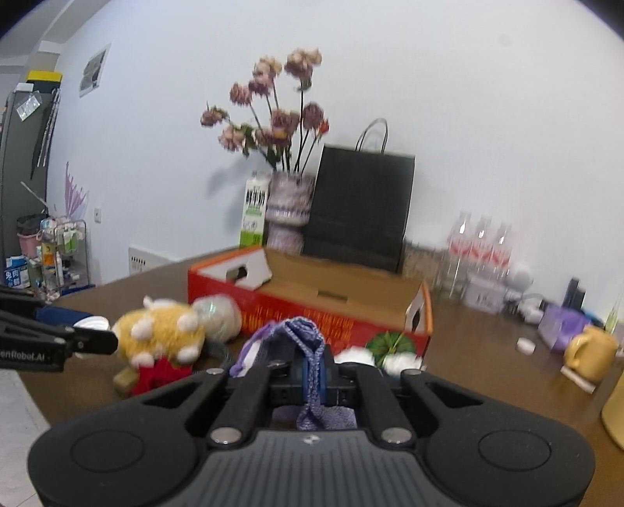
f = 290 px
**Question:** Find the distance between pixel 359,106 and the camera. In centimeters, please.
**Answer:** 75.2 centimeters

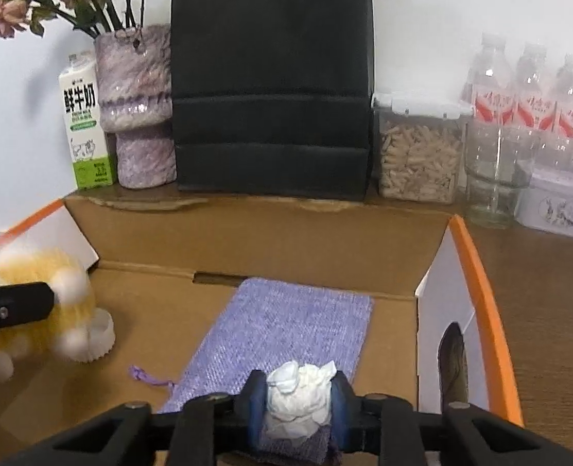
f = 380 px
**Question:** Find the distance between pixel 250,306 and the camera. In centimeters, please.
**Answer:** 26.0 centimeters

